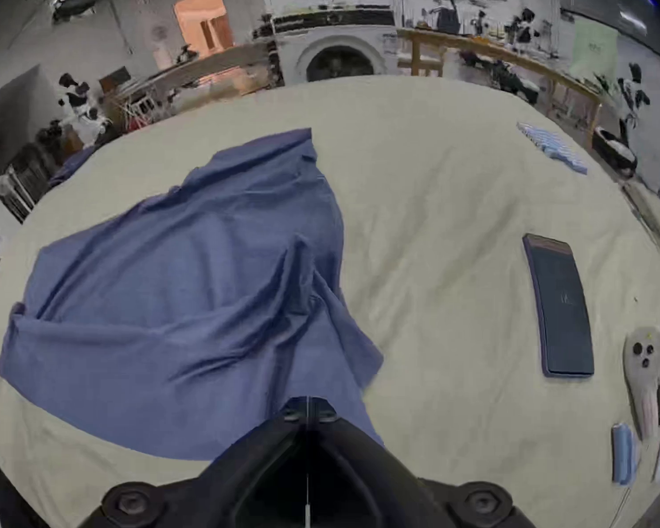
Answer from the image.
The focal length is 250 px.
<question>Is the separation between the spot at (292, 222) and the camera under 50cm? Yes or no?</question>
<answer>Yes.</answer>
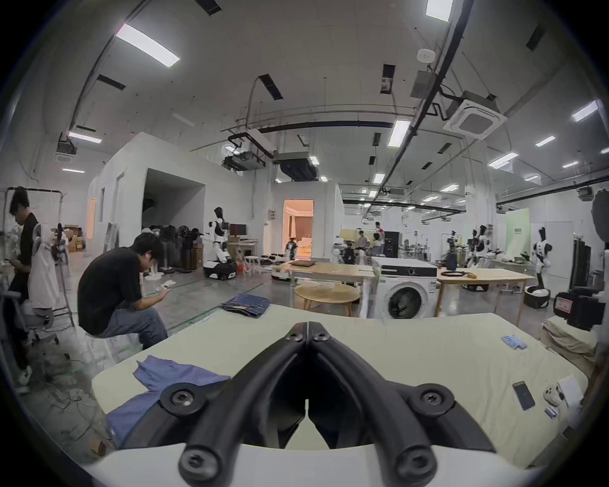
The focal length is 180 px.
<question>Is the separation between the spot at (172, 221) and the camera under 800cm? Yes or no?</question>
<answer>Yes.</answer>
